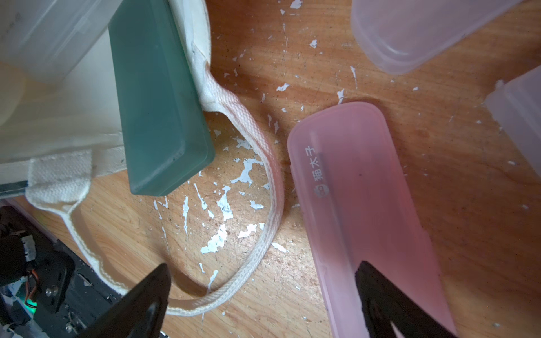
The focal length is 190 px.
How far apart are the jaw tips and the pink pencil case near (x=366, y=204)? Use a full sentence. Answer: From the fingertips, the distance to the pink pencil case near (x=366, y=204) comes to 96 mm.
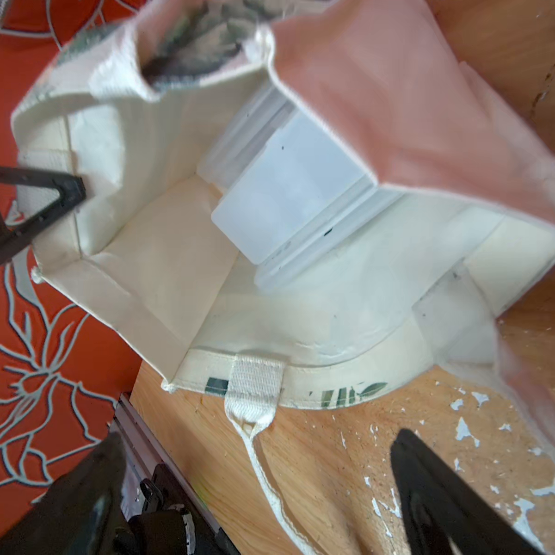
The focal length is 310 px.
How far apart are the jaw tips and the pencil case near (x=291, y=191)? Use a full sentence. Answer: From the fingertips, the distance to the pencil case near (x=291, y=191) comes to 189 mm.
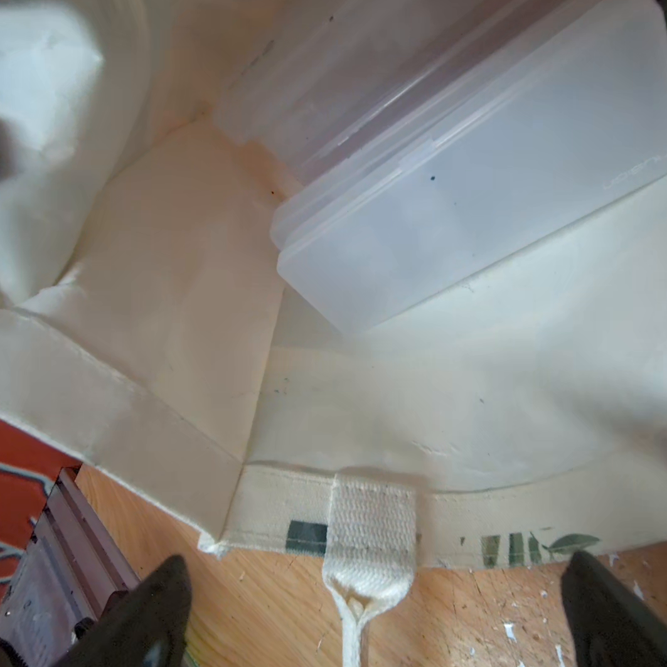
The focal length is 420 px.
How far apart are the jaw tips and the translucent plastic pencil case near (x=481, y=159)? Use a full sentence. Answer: From the fingertips, the distance to the translucent plastic pencil case near (x=481, y=159) comes to 135 mm.
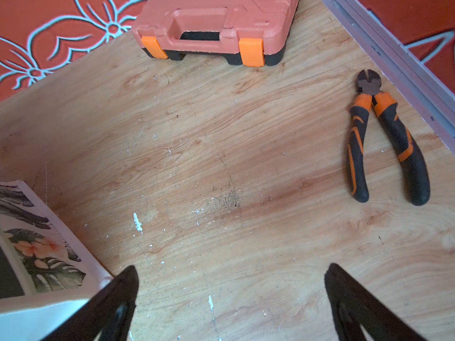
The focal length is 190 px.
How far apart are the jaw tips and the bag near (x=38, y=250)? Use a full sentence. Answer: From the fingertips, the distance to the bag near (x=38, y=250) comes to 269 mm.
